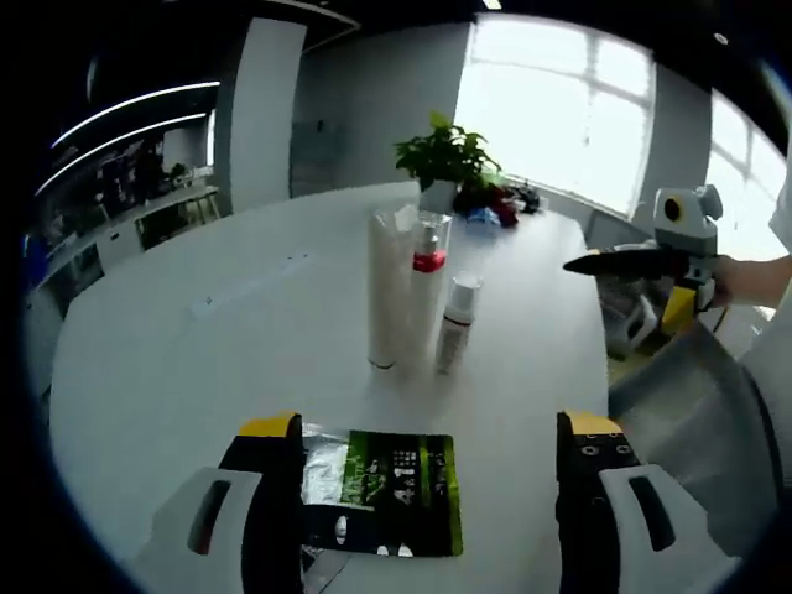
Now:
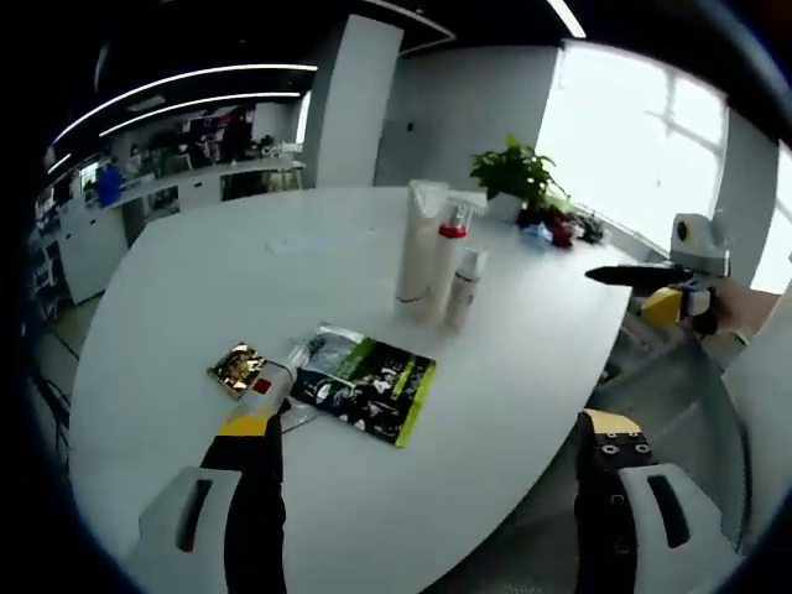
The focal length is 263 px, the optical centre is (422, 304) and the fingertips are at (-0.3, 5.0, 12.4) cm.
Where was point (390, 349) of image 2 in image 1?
[390, 439]
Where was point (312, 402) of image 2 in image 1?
[334, 546]
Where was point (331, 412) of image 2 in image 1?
[362, 550]
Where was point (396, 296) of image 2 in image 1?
[371, 361]
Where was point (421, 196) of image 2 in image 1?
[388, 223]
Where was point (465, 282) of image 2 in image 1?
[460, 327]
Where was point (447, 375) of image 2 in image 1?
[469, 447]
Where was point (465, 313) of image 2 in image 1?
[461, 357]
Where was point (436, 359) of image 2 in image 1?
[449, 433]
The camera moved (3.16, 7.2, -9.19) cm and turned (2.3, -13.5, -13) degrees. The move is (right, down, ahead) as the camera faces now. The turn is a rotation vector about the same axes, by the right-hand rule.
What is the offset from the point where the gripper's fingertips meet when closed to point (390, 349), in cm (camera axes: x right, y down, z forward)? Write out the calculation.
Match in image 1: (390, 439)
Lens distortion: too large to triangulate
Estimated depth ≈ 30.5 cm
Right of the camera = (x - centre x) · depth / focal length = (390 - 422) · 30.5 / 263 = -3.7 cm
Down from the camera = (y - centre y) · depth / focal length = (349 - 304) · 30.5 / 263 = 5.2 cm
Offset = (right, down, depth) - fingertips = (-3.7, 5.2, 30.5) - (-0.3, 5.0, 12.4) = (-3.4, 0.2, 18.1) cm
Between the fingers? no
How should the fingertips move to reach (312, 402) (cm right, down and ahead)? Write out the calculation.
Match in image 1: (334, 546)
Lens distortion: too large to triangulate
Estimated depth ≈ 22.3 cm
Right of the camera ≈ -10.5 cm
Down from the camera ≈ 9.4 cm
Offset = (right, down, depth) - fingertips = (-10.5, 9.4, 22.3) - (-0.3, 5.0, 12.4) = (-10.2, 4.4, 9.9) cm
Between the fingers? no
